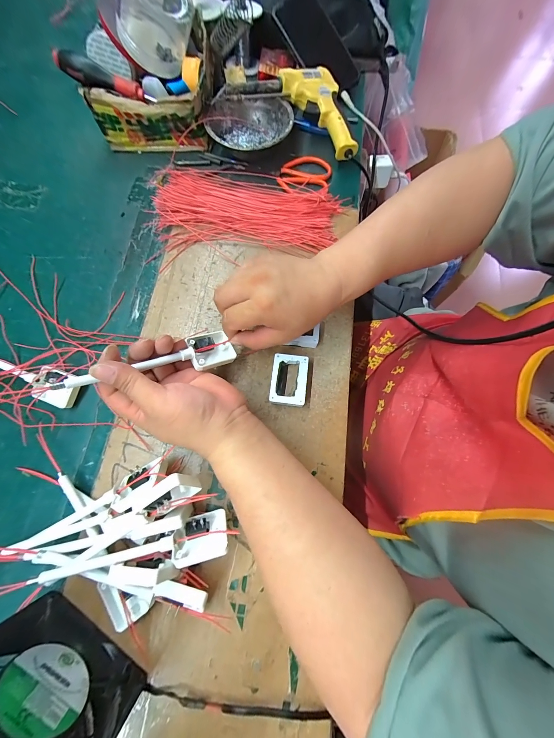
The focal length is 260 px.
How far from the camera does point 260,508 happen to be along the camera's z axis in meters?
0.21

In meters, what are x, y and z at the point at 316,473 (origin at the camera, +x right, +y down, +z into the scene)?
(0.042, 0.112, 0.280)

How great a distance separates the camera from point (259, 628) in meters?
0.24

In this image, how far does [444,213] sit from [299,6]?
1.456 feet

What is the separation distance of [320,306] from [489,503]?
0.674 ft

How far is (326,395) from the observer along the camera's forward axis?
30.4 centimetres

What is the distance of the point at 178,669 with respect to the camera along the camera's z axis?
236 mm

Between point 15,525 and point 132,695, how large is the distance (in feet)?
0.62

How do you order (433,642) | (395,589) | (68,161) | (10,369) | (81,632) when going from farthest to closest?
(68,161) > (10,369) > (81,632) > (395,589) > (433,642)

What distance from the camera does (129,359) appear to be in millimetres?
242

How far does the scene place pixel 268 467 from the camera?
0.729 feet

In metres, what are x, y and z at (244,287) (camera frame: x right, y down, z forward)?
(-0.030, -0.075, 0.242)

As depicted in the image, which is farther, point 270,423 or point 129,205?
point 129,205

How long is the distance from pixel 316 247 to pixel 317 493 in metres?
0.30

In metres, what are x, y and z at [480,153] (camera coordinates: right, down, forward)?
(0.190, -0.202, 0.244)

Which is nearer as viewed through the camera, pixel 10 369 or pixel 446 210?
pixel 446 210

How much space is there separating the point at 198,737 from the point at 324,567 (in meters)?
0.20

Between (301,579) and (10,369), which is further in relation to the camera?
(10,369)

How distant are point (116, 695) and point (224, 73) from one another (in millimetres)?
778

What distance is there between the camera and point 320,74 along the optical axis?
39.1cm

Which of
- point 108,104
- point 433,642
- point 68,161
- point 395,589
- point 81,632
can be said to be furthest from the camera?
point 68,161

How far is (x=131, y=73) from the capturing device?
1.214 feet

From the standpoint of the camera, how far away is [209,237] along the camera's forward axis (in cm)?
35.8
